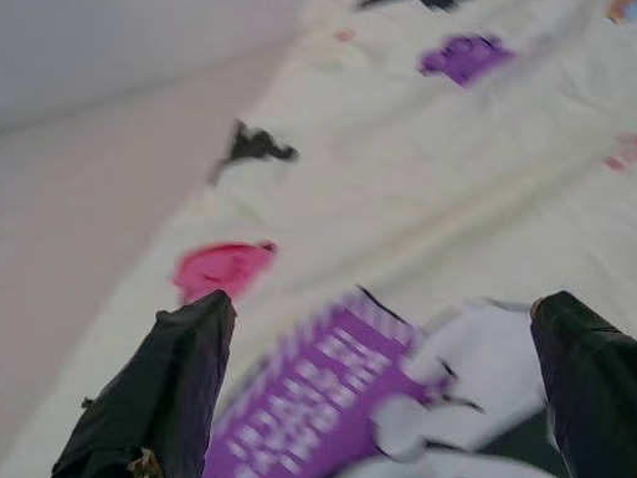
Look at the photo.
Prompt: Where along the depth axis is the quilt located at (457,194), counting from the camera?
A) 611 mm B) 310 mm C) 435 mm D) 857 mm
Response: B

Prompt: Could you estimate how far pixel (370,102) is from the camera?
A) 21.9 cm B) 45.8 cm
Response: B

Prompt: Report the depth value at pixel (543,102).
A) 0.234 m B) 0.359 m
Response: B

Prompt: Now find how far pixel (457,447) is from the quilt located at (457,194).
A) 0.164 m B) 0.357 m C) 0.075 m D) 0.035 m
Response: A

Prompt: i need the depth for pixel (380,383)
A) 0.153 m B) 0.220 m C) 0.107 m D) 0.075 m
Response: B

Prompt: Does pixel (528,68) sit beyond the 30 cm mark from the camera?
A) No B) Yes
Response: B

